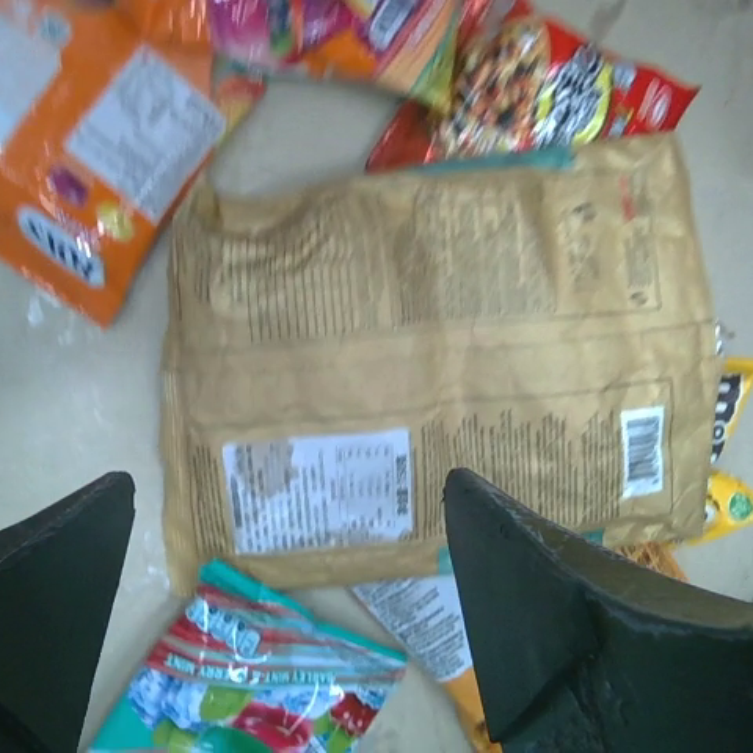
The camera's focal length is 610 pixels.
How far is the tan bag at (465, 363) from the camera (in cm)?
30.6
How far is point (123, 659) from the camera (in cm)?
31.2
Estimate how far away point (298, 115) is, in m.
0.31
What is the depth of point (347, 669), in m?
0.32
